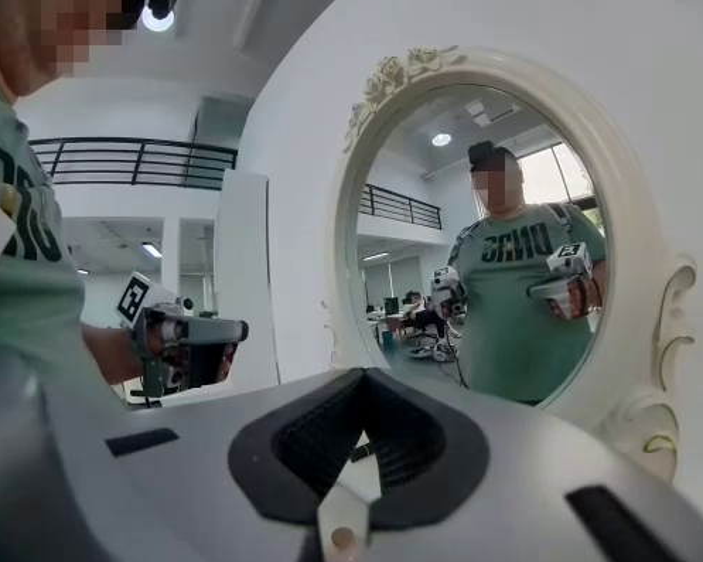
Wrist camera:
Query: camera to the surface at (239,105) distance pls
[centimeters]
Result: about 314.8 cm
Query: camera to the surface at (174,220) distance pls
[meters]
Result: about 2.309 m
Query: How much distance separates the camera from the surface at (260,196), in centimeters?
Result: about 111.0 cm
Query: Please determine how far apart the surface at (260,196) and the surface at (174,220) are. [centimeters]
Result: about 219.7 cm
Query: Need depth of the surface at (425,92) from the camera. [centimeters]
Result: about 28.2 cm
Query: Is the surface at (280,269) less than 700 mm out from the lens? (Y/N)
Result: N
